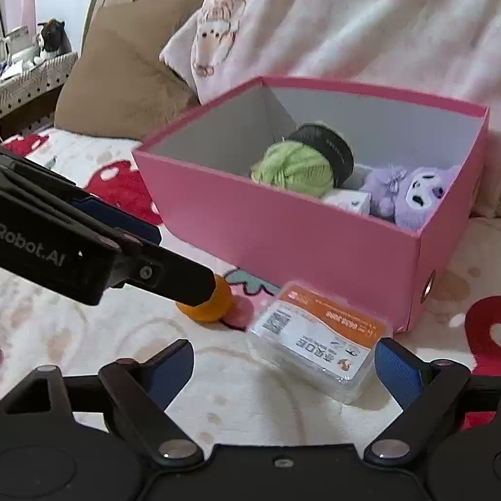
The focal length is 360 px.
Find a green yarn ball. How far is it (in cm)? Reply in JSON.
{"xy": [291, 165], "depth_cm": 32.4}
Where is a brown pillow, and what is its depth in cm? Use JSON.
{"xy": [119, 91], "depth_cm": 58.6}
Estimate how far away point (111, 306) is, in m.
0.323
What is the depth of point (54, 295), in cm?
34.3
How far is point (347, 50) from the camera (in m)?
0.357
